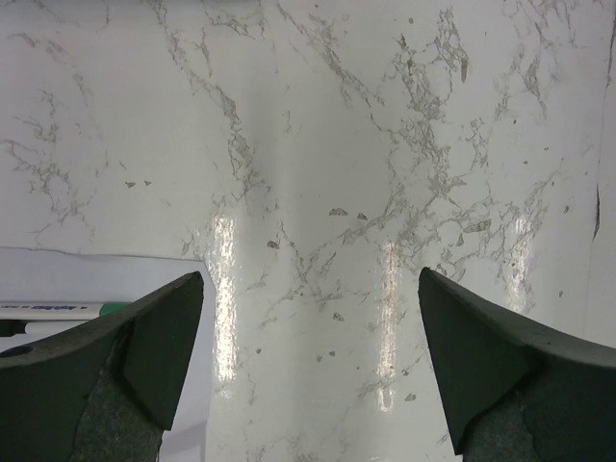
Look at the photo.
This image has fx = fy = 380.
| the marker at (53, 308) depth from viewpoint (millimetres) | 301 |
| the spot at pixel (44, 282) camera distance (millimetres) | 304 |
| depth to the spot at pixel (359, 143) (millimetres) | 319 |
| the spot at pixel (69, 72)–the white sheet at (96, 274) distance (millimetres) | 161 |
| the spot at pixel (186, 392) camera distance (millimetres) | 325 |
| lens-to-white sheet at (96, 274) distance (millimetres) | 308 |
